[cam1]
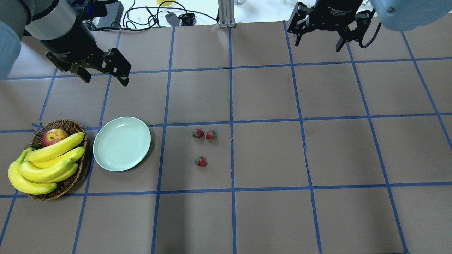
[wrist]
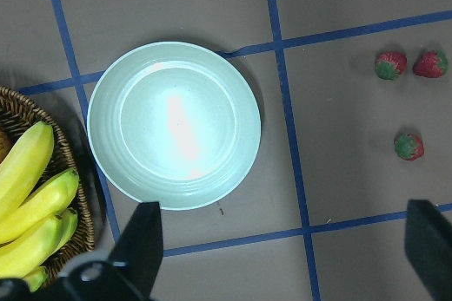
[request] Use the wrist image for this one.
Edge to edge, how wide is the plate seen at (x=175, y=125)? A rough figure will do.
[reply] Around 197mm.
